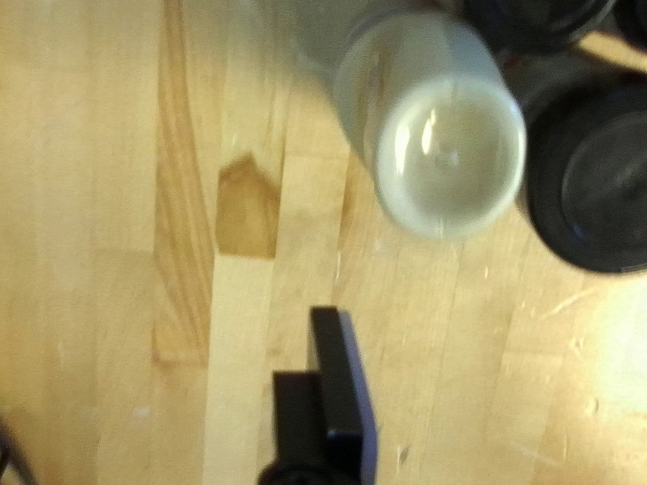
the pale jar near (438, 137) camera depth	0.21 m
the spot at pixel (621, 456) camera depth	0.41 m
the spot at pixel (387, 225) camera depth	0.36 m
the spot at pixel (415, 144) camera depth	0.21 m
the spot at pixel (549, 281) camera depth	0.37 m
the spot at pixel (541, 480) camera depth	0.41 m
